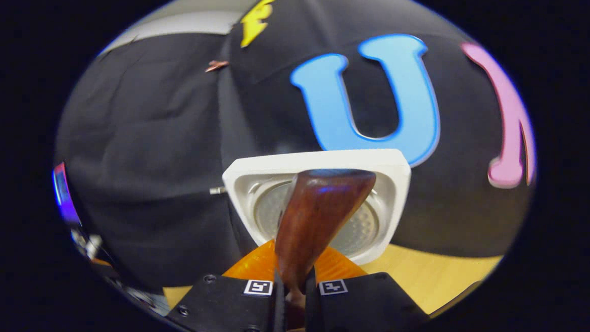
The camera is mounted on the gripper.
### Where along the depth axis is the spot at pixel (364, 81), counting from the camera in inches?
10.3

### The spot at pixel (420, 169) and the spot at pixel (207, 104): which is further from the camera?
spot at pixel (207, 104)

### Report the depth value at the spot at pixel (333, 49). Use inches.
10.4

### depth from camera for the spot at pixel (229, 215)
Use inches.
26.1

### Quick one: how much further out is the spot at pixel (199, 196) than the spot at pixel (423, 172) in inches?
12.9

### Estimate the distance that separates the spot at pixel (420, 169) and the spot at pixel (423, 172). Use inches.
0.5

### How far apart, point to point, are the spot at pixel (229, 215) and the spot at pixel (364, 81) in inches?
29.3

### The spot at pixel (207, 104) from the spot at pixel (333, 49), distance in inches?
25.0

